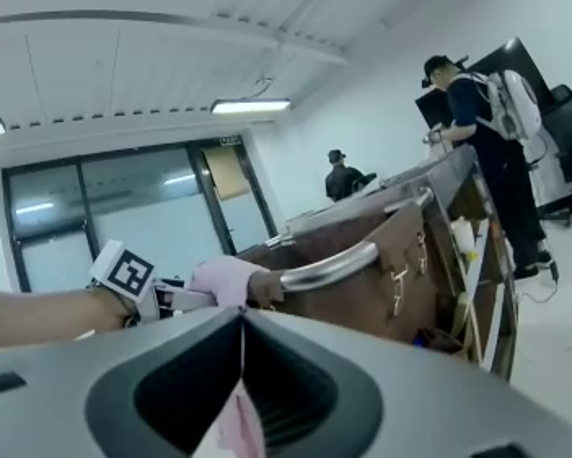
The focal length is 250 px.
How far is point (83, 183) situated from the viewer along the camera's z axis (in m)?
2.388

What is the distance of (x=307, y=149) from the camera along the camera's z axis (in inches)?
156.62

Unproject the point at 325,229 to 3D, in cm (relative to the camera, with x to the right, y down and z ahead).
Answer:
(9.4, 0.1, 59.9)

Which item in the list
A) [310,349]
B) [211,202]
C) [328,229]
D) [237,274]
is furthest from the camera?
[211,202]

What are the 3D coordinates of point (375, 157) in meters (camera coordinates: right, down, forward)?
(1.274, -0.962, 3.302)

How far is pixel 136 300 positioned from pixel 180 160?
3386 millimetres

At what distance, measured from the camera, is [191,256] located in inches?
124.76

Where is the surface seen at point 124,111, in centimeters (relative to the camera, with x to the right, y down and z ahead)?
(-193.6, -137.6, 233.9)

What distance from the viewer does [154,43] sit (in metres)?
1.577

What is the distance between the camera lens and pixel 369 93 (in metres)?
3.021

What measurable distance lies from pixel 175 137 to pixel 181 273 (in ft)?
6.276

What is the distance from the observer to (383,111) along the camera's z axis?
9.821 feet

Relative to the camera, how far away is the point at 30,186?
1967 millimetres

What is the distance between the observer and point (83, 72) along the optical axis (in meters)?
1.471

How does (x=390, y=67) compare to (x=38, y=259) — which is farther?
(x=390, y=67)

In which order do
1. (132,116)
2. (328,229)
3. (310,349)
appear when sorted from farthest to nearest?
(132,116), (328,229), (310,349)

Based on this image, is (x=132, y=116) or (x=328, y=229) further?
(x=132, y=116)

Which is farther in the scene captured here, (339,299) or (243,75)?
(243,75)

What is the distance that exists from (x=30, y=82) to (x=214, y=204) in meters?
2.678

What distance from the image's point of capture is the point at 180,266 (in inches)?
120.28

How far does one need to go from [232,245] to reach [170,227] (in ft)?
3.039

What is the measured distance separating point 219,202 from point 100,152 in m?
1.809

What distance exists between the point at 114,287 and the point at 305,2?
9.181ft
